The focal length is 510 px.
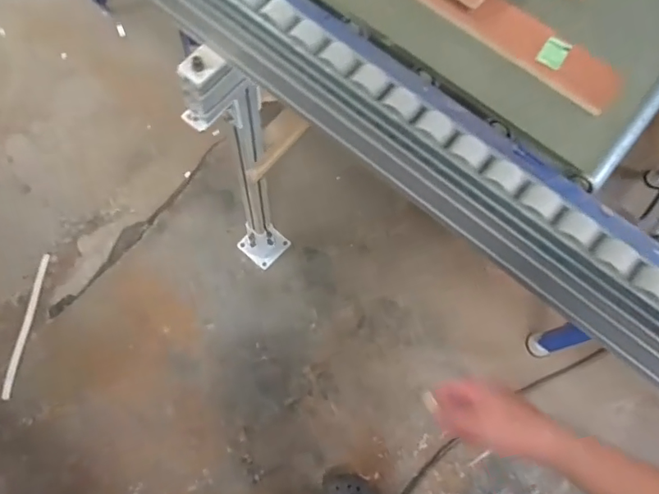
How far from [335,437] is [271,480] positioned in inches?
7.64

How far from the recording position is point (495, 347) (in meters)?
1.502

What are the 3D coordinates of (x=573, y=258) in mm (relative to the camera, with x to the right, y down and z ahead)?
(232, 12, 499)

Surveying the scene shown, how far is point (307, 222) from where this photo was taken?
1.597m

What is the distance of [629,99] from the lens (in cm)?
94.5

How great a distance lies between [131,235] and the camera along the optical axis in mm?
1469

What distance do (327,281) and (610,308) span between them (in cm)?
97.1

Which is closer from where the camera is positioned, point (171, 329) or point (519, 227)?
point (519, 227)

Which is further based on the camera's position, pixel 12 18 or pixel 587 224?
pixel 12 18

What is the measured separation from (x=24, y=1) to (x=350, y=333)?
5.319 feet

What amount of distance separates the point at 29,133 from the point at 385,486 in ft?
4.821

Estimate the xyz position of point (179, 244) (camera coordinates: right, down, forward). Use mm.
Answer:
(-438, -7, 1461)

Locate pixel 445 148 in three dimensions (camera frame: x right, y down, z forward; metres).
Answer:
(0.114, -0.096, 0.517)

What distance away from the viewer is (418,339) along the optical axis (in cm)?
141.7

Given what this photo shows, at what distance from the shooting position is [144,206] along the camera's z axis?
1509 millimetres

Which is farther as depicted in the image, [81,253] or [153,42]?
[153,42]

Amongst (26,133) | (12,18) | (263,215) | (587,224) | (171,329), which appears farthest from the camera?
(12,18)

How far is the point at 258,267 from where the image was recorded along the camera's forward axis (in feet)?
4.780

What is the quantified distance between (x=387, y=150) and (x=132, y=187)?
116.0cm

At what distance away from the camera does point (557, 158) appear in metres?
0.925

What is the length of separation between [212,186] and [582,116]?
99.5 centimetres

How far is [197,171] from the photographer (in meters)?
1.548

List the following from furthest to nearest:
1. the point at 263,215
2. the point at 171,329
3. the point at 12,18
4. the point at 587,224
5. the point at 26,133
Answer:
the point at 12,18
the point at 26,133
the point at 171,329
the point at 263,215
the point at 587,224
